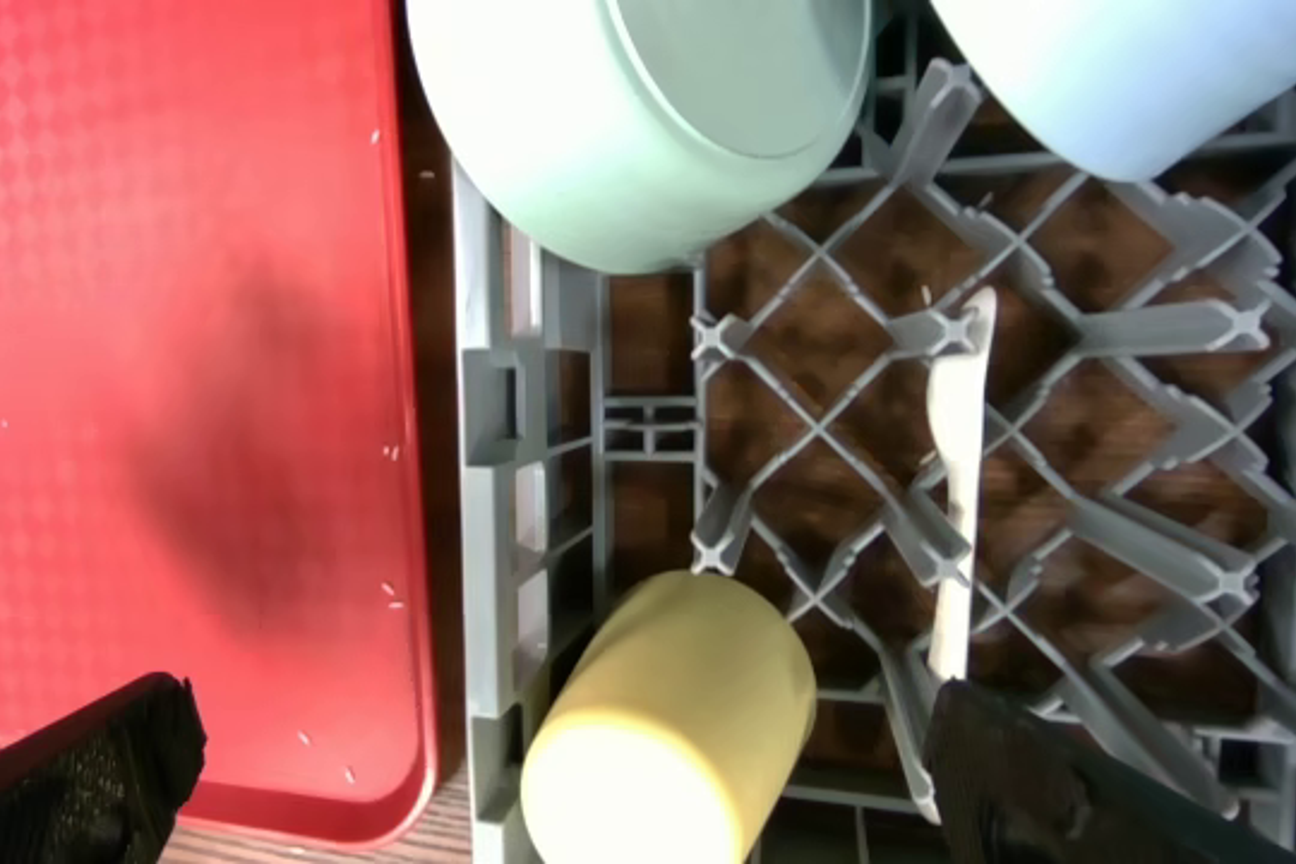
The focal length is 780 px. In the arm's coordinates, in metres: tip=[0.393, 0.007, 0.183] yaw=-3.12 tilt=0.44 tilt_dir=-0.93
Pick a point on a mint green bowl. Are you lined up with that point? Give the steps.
Mint green bowl: pixel (639, 109)
Spot straight below the gripper: (697, 495)
Error right in the picture ~ -0.003 m
Error up in the picture ~ 0.094 m
Picture right, in the arm's axes = (cos(yaw), sin(yaw)) = (cos(-3.12), sin(-3.12)) = (-1.000, -0.022)
Picture up, in the arm's axes = (-sin(yaw), cos(yaw)) = (0.022, -1.000)
Move = error right * picture right + error up * picture up = -0.003 * (-1.000, -0.022) + 0.094 * (0.022, -1.000) = (0.005, -0.094) m
Target = tip + move = (0.393, 0.007) + (0.005, -0.094) = (0.398, -0.087) m
Distance to move = sqrt(0.005**2 + (-0.094)**2) = 0.094 m
Lined up (within 0.02 m)? 0.094 >= 0.02, so no
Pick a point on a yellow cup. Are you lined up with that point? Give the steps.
Yellow cup: pixel (675, 723)
Spot straight below the gripper: (697, 495)
Error right in the picture ~ 0.003 m
Error up in the picture ~ -0.042 m
Picture right, in the arm's axes = (cos(yaw), sin(yaw)) = (cos(-3.12), sin(-3.12)) = (-1.000, -0.022)
Picture up, in the arm's axes = (-sin(yaw), cos(yaw)) = (0.022, -1.000)
Move = error right * picture right + error up * picture up = 0.003 * (-1.000, -0.022) + (-0.042) * (0.022, -1.000) = (-0.004, 0.042) m
Target = tip + move = (0.393, 0.007) + (-0.004, 0.042) = (0.389, 0.049) m
Distance to move = sqrt((-0.004)**2 + 0.042**2) = 0.042 m
Lined up (within 0.02 m)? 0.042 >= 0.02, so no
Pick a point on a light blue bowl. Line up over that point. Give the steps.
Light blue bowl: pixel (1119, 75)
Spot straight below the gripper: (697, 495)
Error right in the picture ~ 0.086 m
Error up in the picture ~ 0.097 m
Picture right, in the arm's axes = (cos(yaw), sin(yaw)) = (cos(-3.12), sin(-3.12)) = (-1.000, -0.022)
Picture up, in the arm's axes = (-sin(yaw), cos(yaw)) = (0.022, -1.000)
Move = error right * picture right + error up * picture up = 0.086 * (-1.000, -0.022) + 0.097 * (0.022, -1.000) = (-0.084, -0.099) m
Target = tip + move = (0.393, 0.007) + (-0.084, -0.099) = (0.309, -0.092) m
Distance to move = sqrt((-0.084)**2 + (-0.099)**2) = 0.130 m
Lined up already (within 0.02 m)? 0.130 >= 0.02, so no
